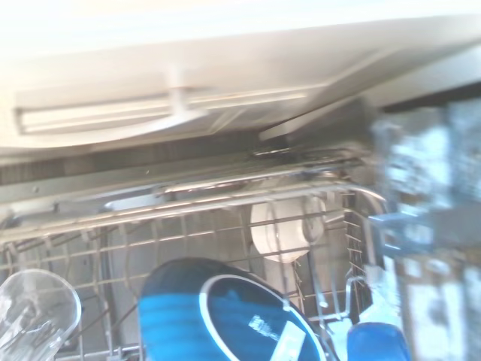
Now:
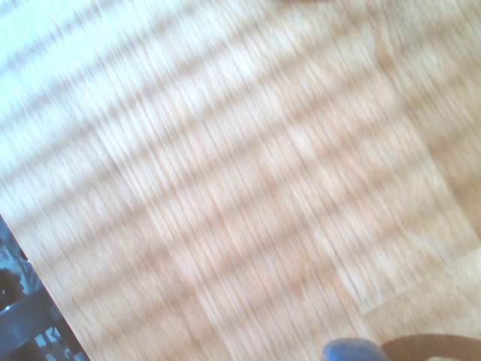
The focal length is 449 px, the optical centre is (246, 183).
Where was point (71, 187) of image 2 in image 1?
out of view
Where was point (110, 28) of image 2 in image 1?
out of view
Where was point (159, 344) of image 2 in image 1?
out of view
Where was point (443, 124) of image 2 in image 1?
out of view
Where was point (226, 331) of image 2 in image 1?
out of view
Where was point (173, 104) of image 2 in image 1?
out of view
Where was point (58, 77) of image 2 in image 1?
out of view
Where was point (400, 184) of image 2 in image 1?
out of view
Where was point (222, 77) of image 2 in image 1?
out of view
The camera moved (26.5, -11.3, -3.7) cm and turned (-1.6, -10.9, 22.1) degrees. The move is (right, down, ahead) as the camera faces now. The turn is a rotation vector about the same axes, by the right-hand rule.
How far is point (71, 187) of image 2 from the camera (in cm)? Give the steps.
In image 1: out of view, so can't triangulate
Depth by eye ≈ 17.3 cm
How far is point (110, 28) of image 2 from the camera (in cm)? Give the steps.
In image 1: out of view, so can't triangulate
Depth by eye ≈ 16.9 cm
